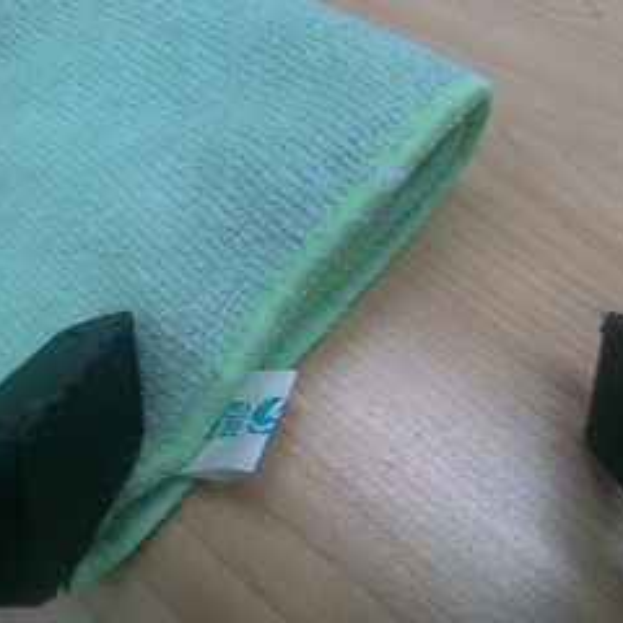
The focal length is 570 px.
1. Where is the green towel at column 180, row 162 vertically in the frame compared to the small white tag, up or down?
Up
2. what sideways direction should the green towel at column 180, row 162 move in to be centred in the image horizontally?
Right
